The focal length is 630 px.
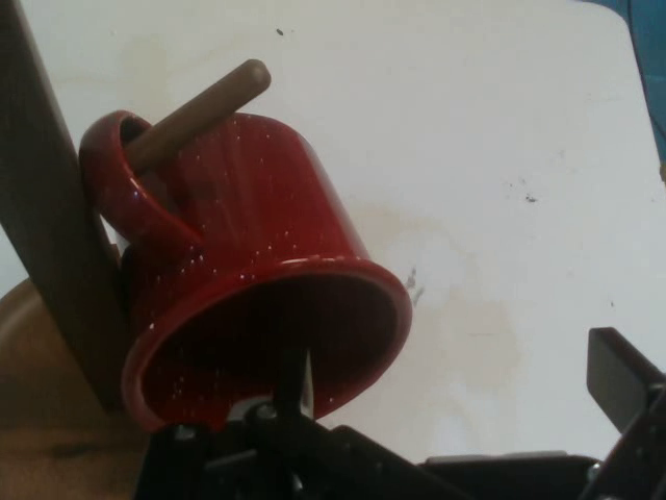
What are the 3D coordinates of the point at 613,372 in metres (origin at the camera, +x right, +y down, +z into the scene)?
(0.067, 0.030, 0.153)

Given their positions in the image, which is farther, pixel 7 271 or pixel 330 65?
pixel 330 65

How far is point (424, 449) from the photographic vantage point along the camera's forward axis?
0.29 m

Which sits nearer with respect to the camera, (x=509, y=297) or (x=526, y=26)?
(x=509, y=297)

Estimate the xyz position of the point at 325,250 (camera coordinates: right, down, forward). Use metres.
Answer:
(-0.003, 0.000, 0.192)

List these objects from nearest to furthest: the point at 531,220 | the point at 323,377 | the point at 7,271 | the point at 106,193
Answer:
the point at 106,193, the point at 323,377, the point at 7,271, the point at 531,220

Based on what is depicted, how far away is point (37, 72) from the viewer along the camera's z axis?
14.7cm

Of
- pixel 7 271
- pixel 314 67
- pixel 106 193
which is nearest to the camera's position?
pixel 106 193

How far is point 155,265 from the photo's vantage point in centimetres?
19.4

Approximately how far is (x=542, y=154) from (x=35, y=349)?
311 millimetres

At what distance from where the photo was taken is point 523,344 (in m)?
0.32

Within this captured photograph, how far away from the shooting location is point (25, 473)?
0.836 ft

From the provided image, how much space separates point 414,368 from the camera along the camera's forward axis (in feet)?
1.02

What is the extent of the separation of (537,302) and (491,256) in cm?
3.6

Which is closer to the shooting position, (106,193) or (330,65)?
(106,193)

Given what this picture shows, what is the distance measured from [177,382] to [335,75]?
0.27 meters

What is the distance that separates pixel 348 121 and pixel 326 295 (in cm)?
18.4

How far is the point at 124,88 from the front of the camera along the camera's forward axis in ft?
1.36

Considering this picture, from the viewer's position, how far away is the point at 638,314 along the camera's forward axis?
1.110ft

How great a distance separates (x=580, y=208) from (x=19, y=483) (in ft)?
1.06

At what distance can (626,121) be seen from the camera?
427 millimetres

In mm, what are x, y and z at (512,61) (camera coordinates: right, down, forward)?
(129, -135, 458)

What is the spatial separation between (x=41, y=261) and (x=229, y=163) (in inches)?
2.67
